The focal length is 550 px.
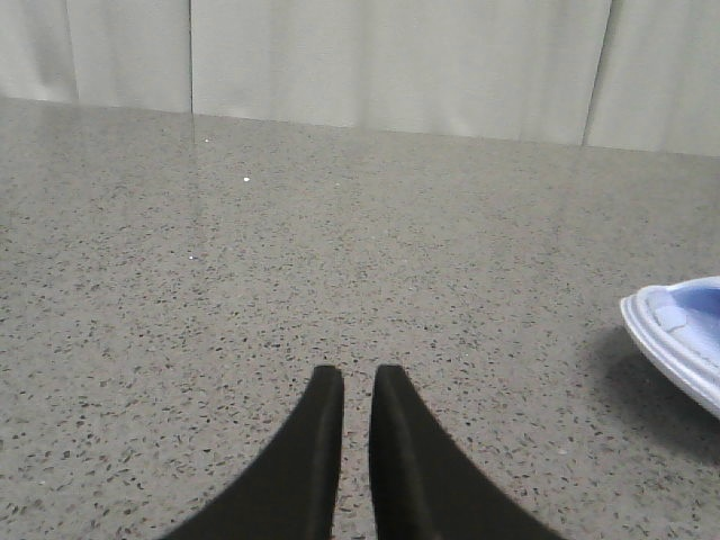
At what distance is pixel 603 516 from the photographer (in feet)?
0.610

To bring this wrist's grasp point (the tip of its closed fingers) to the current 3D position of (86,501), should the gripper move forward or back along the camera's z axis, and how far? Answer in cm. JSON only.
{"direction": "forward", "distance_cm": 5.9}

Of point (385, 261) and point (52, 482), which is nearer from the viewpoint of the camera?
point (52, 482)

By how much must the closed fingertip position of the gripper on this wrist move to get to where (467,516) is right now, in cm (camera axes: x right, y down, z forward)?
(1.3, -0.1, -5.0)

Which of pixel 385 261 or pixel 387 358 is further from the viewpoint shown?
pixel 385 261

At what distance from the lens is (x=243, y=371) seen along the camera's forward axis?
9.25 inches

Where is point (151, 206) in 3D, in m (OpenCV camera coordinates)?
(-0.143, -0.028, 0.379)

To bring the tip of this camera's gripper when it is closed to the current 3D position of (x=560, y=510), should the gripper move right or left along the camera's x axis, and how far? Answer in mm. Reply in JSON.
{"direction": "right", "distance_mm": 67}

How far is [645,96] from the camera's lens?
0.612 metres

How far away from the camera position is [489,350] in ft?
0.868

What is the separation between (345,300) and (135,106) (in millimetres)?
421

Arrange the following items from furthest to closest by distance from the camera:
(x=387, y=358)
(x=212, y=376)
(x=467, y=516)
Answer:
(x=387, y=358), (x=212, y=376), (x=467, y=516)

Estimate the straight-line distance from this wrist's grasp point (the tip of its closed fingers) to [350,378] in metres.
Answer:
0.123

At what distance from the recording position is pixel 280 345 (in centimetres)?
25.3

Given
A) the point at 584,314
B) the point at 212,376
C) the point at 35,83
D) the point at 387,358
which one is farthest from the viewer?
the point at 35,83

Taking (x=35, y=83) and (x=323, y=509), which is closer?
(x=323, y=509)

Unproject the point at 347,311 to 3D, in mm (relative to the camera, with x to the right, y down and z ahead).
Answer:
(-7, 33, 284)

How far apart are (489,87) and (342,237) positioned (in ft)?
1.089

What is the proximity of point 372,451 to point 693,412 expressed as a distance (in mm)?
193

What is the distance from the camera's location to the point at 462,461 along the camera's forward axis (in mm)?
79

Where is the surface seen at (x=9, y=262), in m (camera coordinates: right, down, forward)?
(-0.187, 0.008, 0.299)

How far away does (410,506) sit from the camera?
0.068m

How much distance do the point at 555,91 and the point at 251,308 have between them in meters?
0.472

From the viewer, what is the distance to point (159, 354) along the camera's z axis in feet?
0.790

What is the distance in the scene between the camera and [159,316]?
0.265 metres

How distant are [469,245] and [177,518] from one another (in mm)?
248

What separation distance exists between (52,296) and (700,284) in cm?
31.0
